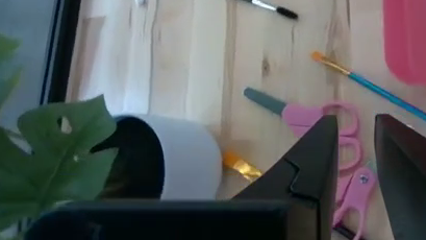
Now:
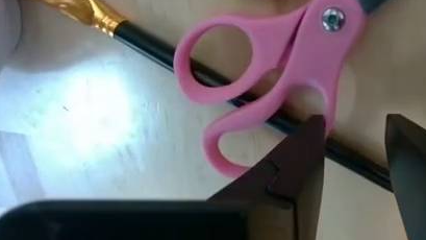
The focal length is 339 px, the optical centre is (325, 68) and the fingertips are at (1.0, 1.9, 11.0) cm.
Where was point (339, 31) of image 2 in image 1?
[366, 183]
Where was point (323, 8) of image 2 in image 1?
[360, 174]
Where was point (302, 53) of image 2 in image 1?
[352, 193]
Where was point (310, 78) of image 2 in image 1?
[355, 204]
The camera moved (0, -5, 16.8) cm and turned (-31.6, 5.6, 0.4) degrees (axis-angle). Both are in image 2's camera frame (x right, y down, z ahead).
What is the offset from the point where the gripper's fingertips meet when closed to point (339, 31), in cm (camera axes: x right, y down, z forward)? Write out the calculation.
Same point in image 1: (366, 183)
Lens distortion: small
Without the rotation = (366, 183) rotated by (31.6, -5.6, -0.4) degrees = (331, -10)
Shift in y = -10 - 31 = -41 px
Pixels from centre = -10 - 68 = -78 px
Depth = (focal length × move down - pixels from centre × move ahead) / shift = (339 × (-5) - (-78) × 16.8) / (-41) = (-1695 - (-1310.4)) / (-41) = -384.6 / (-41) = 9.4 cm
Right of the camera = (x - centre x) × depth / focal length = (339 - 325) × 9.4 / 339 = 0.4 cm
Down from the camera = (y - centre y) × depth / focal length = (31 - 68) × 9.4 / 339 = -1.0 cm
Offset = (right, down, depth) - fingertips = (0.4, -1.0, 9.4) - (1.0, 1.9, 11.0) = (-0.6, -2.9, -1.6) cm
Would the fingertips close on that exact spot? no
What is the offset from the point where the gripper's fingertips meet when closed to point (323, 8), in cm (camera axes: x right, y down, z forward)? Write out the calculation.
Same point in image 1: (360, 174)
Lens distortion: small
Without the rotation = (360, 174) rotated by (31.6, -5.6, -0.4) degrees = (326, -18)
Shift in y = -18 - 8 = -26 px
Pixels from centre = -18 - 68 = -86 px
Depth = (focal length × move down - pixels from centre × move ahead) / shift = (339 × (-5) - (-86) × 16.8) / (-26) = (-1695 - (-1444.8)) / (-26) = -250.2 / (-26) = 9.6 cm
Right of the camera = (x - centre x) × depth / focal length = (323 - 325) × 9.6 / 339 = -0.1 cm
Down from the camera = (y - centre y) × depth / focal length = (8 - 68) × 9.6 / 339 = -1.7 cm
Offset = (right, down, depth) - fingertips = (-0.1, -1.7, 9.6) - (1.0, 1.9, 11.0) = (-1.1, -3.6, -1.4) cm
Would the fingertips close on that exact spot? no
